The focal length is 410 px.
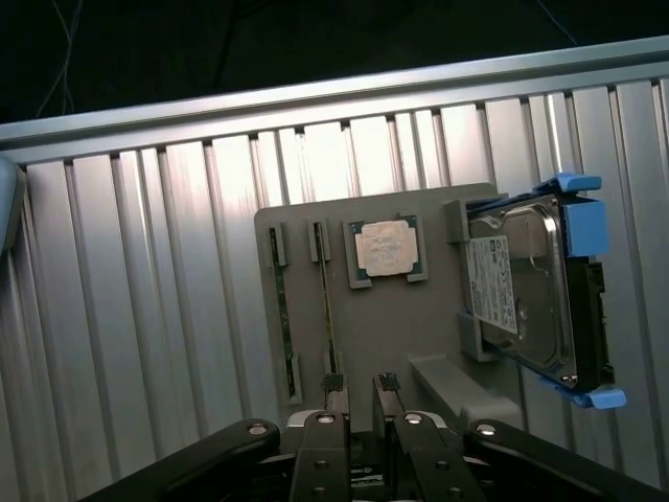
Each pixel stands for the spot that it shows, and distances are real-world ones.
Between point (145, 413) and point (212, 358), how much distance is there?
7.5cm

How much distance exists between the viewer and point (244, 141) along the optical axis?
35.3 cm

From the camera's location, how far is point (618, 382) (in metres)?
0.362

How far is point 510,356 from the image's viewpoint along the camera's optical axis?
0.890ft

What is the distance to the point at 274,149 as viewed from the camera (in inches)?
13.93

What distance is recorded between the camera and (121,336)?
0.349 m

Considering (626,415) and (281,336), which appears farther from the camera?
(626,415)

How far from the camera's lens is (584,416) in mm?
362

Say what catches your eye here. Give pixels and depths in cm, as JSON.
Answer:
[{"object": "grey holder", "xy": [408, 324], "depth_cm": 34.8}, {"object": "ram", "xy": [327, 314], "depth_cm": 34.0}]

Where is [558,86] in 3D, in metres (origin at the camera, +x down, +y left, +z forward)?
(-0.150, -0.199, 0.359)

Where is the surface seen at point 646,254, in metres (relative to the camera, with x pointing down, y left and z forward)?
(-0.001, -0.278, 0.361)

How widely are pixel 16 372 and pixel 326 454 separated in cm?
37.9

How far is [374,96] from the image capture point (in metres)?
0.356

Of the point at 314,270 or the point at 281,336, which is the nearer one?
the point at 281,336

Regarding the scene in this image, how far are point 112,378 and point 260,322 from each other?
0.136 m

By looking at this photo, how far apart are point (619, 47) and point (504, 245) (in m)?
0.251

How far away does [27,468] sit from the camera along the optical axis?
348 mm

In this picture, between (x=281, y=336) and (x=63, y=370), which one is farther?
(x=63, y=370)
